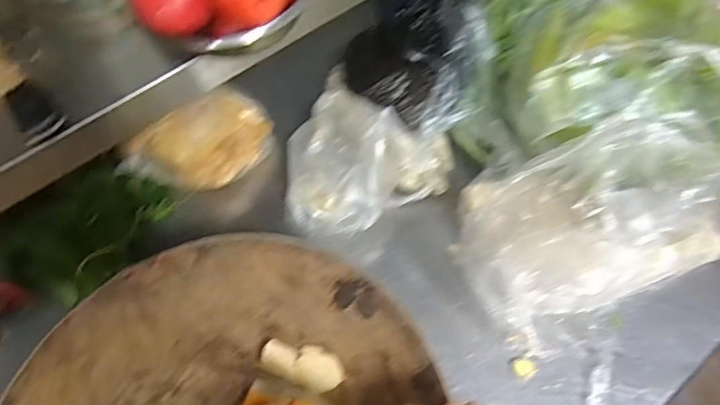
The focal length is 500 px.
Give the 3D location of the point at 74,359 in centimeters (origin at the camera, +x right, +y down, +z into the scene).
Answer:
(-30.5, 16.7, 53.3)

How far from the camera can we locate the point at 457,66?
0.682 metres

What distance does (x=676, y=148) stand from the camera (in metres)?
0.459

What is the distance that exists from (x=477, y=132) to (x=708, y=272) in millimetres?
337

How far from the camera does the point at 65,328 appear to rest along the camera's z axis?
1.810ft

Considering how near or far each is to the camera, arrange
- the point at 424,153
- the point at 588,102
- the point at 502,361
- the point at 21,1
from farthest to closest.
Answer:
1. the point at 424,153
2. the point at 502,361
3. the point at 588,102
4. the point at 21,1

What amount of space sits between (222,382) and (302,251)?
0.541 ft

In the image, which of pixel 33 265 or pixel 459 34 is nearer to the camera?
pixel 33 265

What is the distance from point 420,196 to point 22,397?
50.4cm

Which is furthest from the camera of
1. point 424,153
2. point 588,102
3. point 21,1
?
point 424,153

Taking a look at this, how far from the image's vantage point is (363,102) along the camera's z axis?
690mm

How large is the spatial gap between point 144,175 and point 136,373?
0.895ft

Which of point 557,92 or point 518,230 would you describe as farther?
point 557,92

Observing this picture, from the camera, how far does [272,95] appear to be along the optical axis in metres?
0.828

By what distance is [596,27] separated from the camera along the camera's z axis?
55.8 centimetres

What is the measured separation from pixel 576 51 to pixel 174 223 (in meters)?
0.563

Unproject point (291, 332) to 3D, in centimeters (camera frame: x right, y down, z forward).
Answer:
(-7.4, 14.0, 53.9)

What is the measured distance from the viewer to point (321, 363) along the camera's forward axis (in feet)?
1.670

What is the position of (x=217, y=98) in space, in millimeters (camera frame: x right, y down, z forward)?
(-197, -144, 692)

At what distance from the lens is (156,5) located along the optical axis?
1.266 feet

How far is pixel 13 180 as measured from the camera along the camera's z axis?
426 mm

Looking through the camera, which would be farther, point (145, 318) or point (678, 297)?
point (678, 297)

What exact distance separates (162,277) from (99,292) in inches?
2.97
